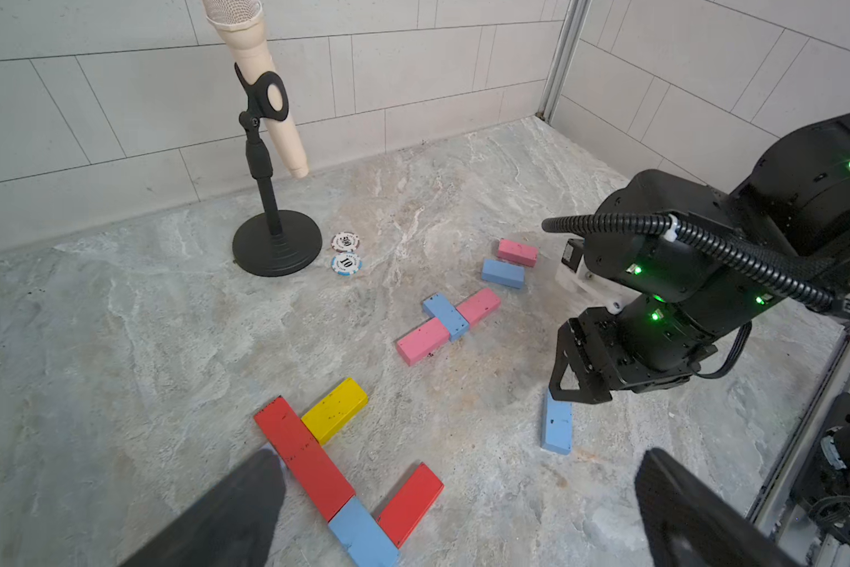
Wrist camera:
Q1. how about the microphone at pixel column 254, row 68, up or down from the gripper axis in the gripper cam?
A1. Up.

Q2. Is the microphone at pixel column 254, row 68 to your left, gripper-wise? (Y/N)
A2. Y.

Q3. How far must the end effector move forward until its tips are level with the microphone at pixel column 254, row 68? Give it in metres.
A3. 0.357 metres.

